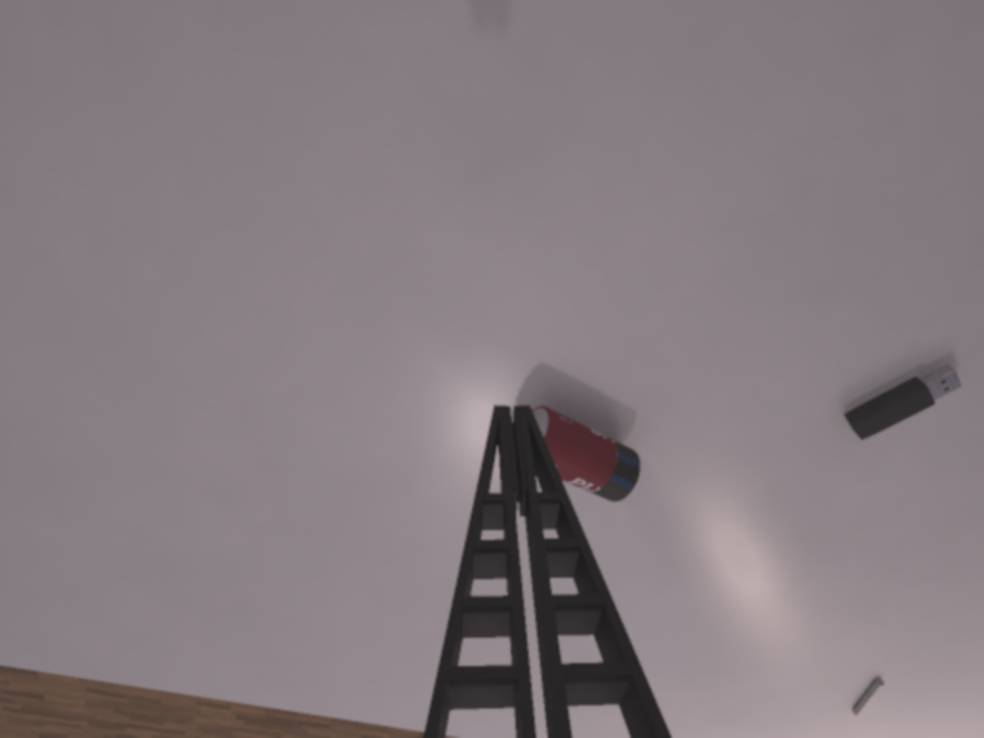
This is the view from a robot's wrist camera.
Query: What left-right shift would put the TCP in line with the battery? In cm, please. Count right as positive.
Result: 3.8
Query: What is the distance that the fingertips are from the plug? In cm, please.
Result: 19.9
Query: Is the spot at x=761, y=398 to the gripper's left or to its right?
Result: right
